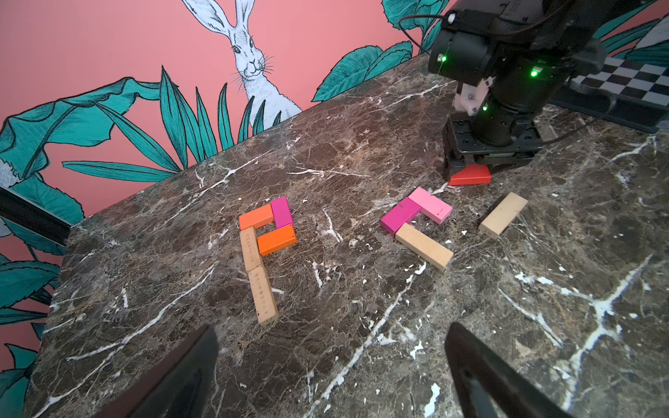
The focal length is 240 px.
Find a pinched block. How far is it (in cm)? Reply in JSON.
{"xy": [469, 177], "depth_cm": 37.9}
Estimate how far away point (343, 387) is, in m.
0.264
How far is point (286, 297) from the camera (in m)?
0.335
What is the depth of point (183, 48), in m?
0.454
